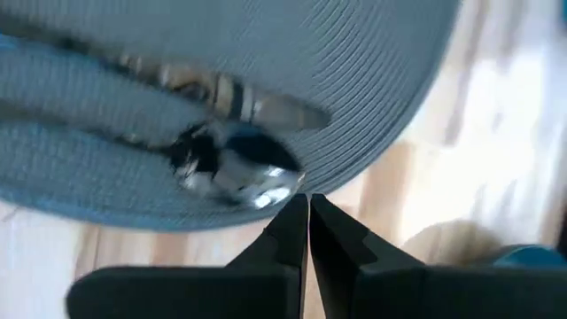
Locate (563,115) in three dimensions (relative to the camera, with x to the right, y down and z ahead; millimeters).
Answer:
(291, -46, 294)

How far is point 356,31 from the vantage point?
0.186 metres

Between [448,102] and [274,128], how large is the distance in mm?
149

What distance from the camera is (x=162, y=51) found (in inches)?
5.66

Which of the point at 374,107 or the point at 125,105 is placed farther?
the point at 374,107

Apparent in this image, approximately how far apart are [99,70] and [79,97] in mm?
16

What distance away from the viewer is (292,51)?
17.0 centimetres

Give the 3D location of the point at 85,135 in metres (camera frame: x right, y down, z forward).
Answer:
(-0.092, -0.012, 0.135)

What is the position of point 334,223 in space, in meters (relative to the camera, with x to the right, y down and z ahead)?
(0.015, 0.017, 0.078)

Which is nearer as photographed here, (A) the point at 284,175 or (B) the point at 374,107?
(A) the point at 284,175

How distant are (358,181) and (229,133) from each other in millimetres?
97

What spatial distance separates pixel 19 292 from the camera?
13.2 centimetres

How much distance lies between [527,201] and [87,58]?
0.375 metres

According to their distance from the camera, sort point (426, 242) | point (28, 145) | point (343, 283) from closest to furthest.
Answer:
point (343, 283), point (28, 145), point (426, 242)

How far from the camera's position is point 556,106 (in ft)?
0.941

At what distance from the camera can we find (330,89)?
18.3 cm

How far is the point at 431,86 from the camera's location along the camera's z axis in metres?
0.215

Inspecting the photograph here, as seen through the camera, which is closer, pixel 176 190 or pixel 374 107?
pixel 176 190

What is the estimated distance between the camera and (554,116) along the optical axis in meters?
0.287

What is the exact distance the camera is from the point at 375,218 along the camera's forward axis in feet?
0.682

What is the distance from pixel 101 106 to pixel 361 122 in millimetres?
151

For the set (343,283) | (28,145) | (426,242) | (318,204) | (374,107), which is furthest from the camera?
(426,242)
